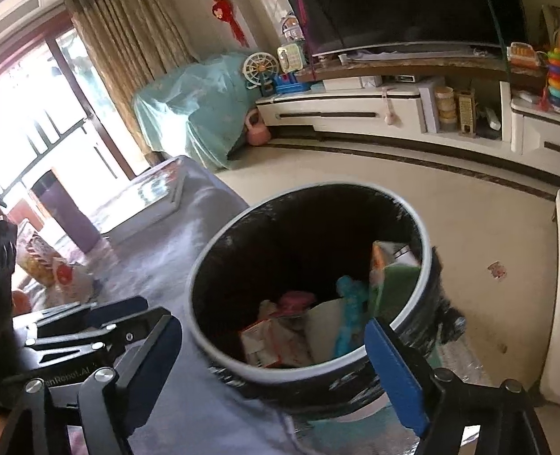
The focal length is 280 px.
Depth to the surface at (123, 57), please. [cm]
About 177.8cm.
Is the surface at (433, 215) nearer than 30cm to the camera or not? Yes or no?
No.
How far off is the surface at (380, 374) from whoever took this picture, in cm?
About 9.2cm.
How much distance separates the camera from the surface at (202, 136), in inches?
About 64.5in.
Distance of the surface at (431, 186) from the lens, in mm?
About 956mm.
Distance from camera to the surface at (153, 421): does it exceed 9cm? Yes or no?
Yes.
